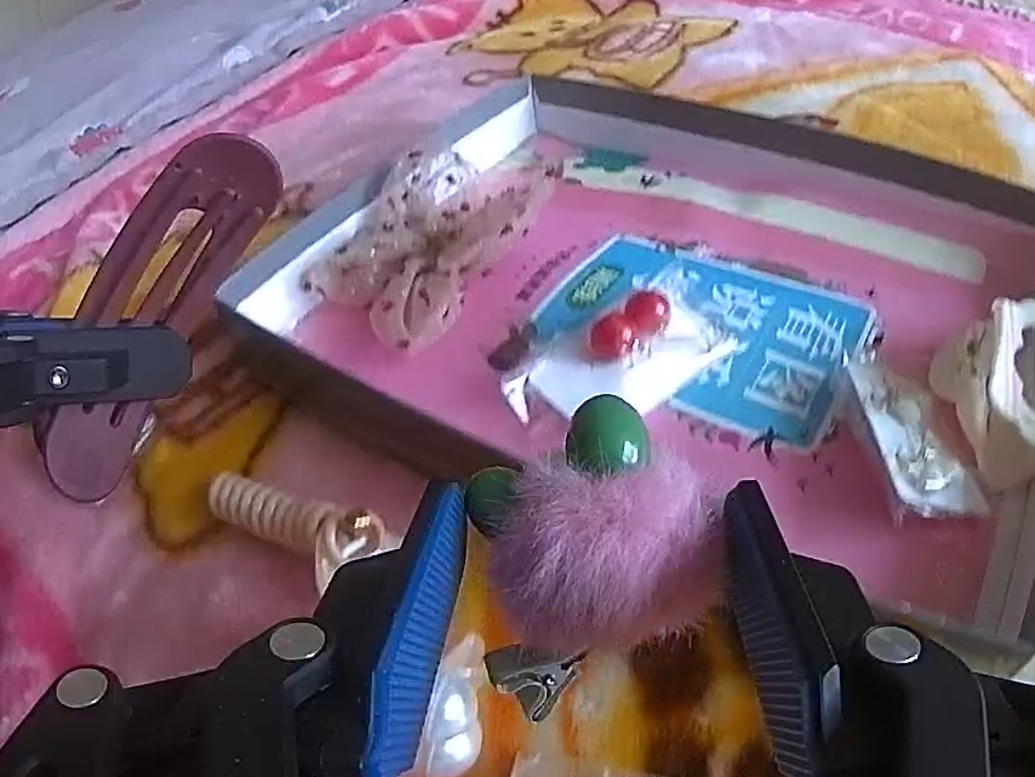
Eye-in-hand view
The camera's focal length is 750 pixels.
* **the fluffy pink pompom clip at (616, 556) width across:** 3.5 centimeters
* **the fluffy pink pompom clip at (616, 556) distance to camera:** 10.2 centimeters
